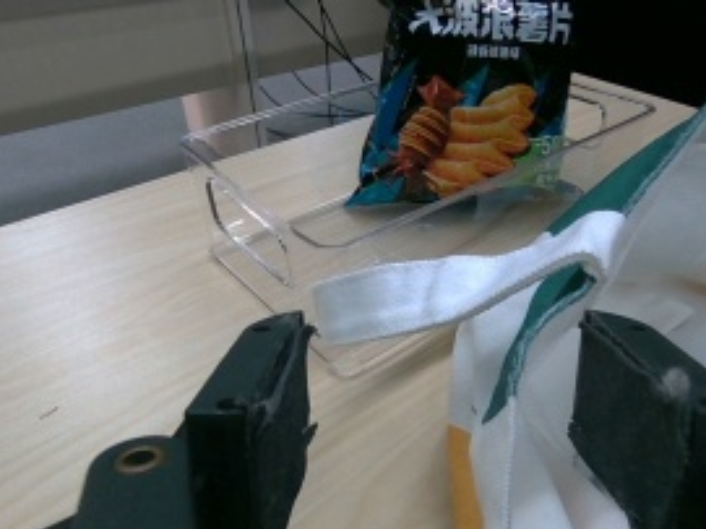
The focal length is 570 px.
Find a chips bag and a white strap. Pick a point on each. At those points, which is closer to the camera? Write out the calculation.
Chips bag: pixel (478, 53), depth ≈ 32.5 cm
White strap: pixel (399, 298), depth ≈ 17.3 cm
Comparison: 17.3 < 32.5
Closer to the camera: white strap
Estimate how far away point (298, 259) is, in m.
0.25
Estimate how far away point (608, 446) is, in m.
0.09
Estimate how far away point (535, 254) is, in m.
0.15
